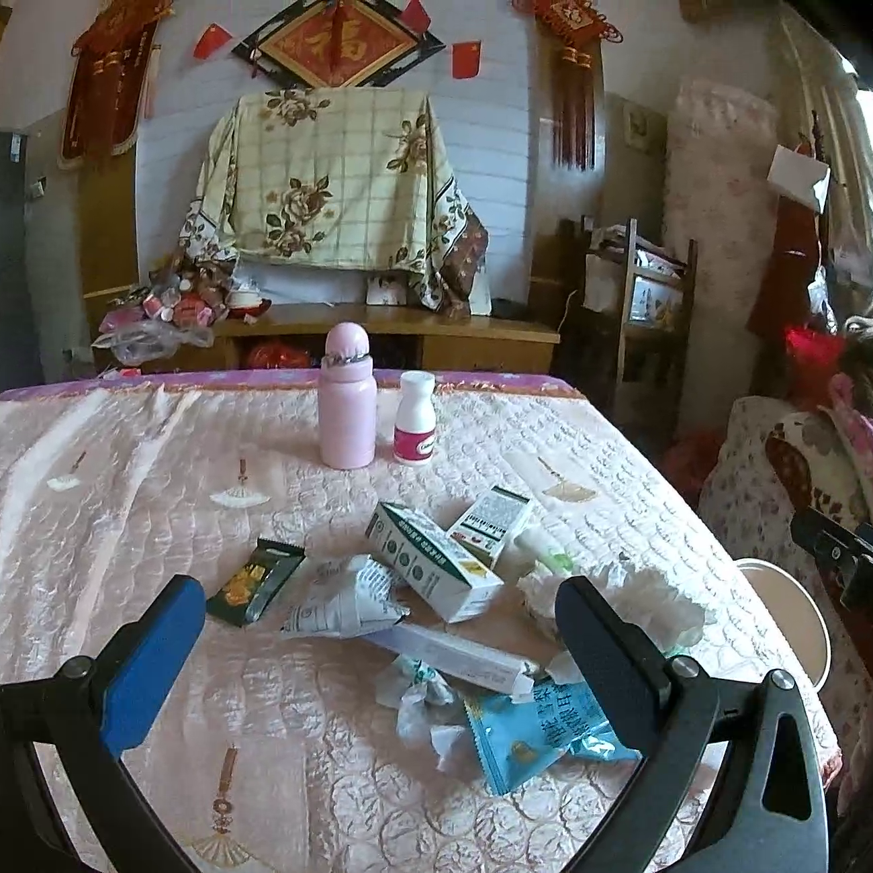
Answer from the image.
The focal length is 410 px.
> Let's figure out how wide the long white carton at (432, 562) is. Measure in m. Digits only.
0.050
> Which is more close to camera, the blue snack packet at (518, 738) or the long white carton at (432, 562)?
blue snack packet
